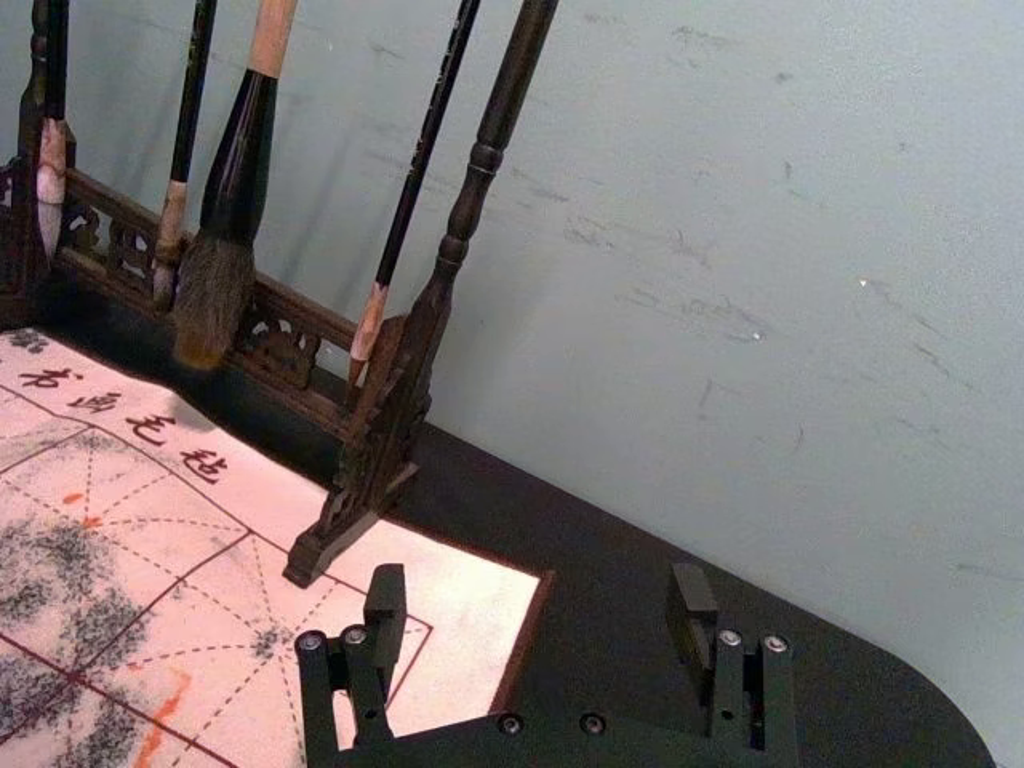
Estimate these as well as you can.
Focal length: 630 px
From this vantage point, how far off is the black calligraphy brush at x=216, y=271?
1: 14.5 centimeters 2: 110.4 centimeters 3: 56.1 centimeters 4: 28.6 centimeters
4
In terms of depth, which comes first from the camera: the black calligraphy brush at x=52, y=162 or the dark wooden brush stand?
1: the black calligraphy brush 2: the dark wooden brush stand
1
